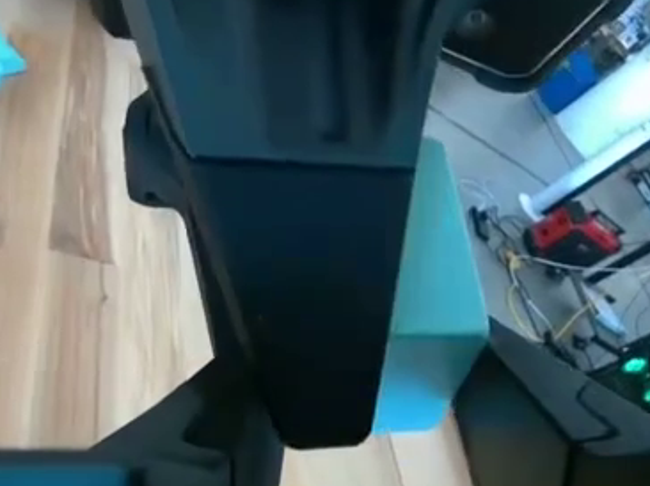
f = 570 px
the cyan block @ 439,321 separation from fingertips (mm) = 31
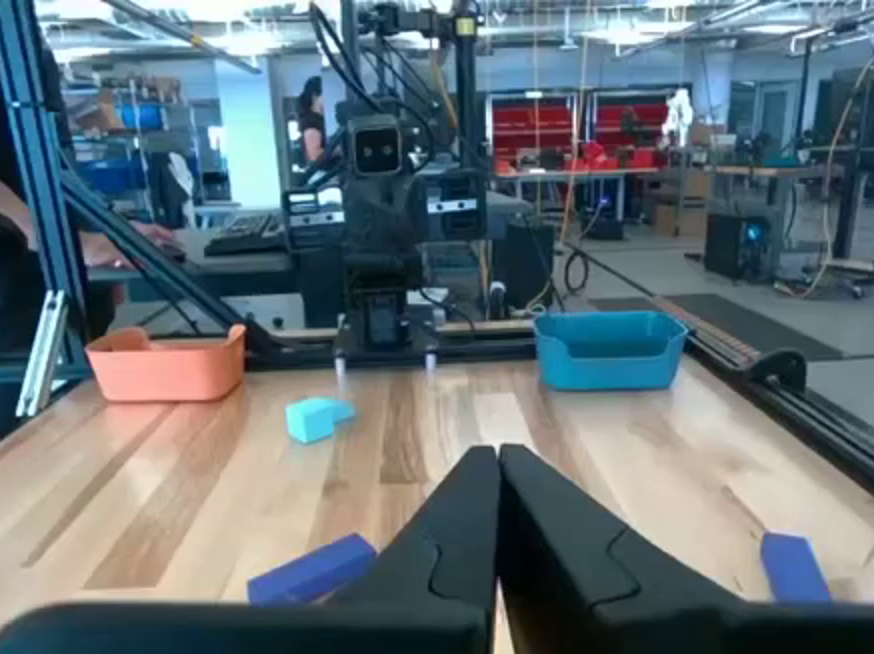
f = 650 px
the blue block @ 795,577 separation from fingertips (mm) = 339
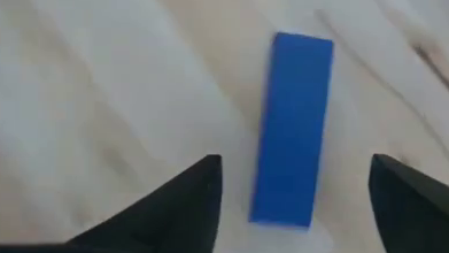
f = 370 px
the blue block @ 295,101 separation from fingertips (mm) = 45
